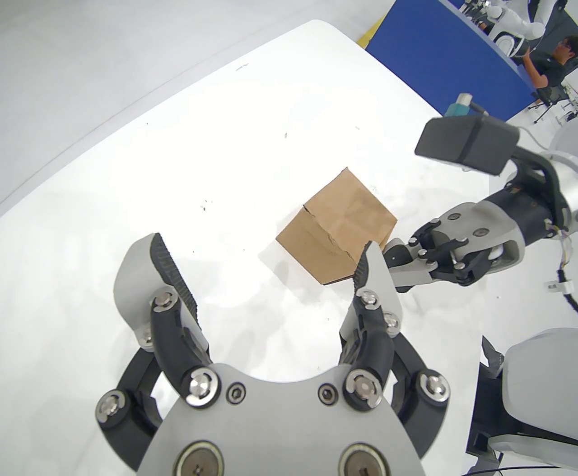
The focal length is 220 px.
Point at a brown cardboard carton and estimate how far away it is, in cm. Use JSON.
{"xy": [328, 235], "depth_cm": 20.3}
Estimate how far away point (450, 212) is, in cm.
22.2
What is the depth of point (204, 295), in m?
0.214
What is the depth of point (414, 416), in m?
0.062
